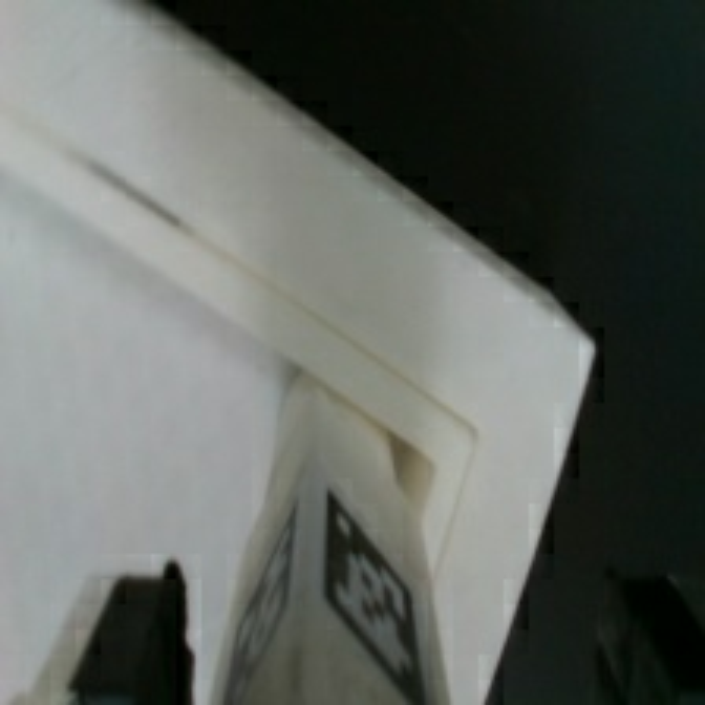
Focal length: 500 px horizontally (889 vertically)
leg (x, y): column 341, row 583
